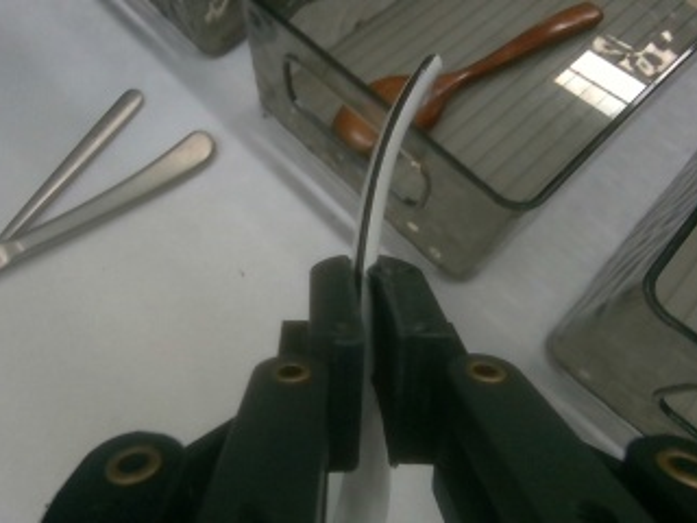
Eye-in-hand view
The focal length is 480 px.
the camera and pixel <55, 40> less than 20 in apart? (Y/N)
Y.
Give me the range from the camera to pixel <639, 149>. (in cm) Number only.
26.1
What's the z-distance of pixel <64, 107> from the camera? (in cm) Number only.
25.5
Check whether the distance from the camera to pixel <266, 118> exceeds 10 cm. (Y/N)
Y.
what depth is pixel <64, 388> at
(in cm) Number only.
20.0
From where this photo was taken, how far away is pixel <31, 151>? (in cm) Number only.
24.4
